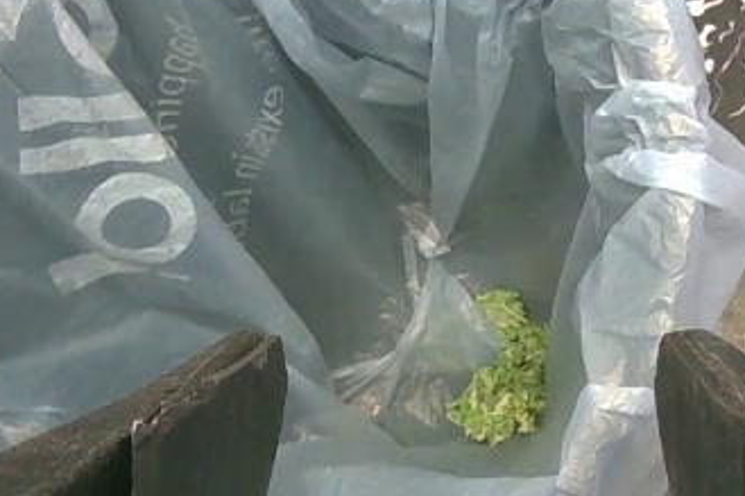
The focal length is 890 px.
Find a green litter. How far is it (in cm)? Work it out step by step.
Location: (503, 399)
Endpoints: (488, 442), (525, 302)
Span in pixels = √((525 - 488)² + (442 - 302)²) = 145 px
Actual span ≈ 7.2 cm
Distance = focal length × actual span / span in pixels = 890 × 7.2 / 145 = 44.2 cm
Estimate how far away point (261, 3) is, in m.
0.27
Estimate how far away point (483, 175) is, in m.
0.34
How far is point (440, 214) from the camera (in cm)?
40.0
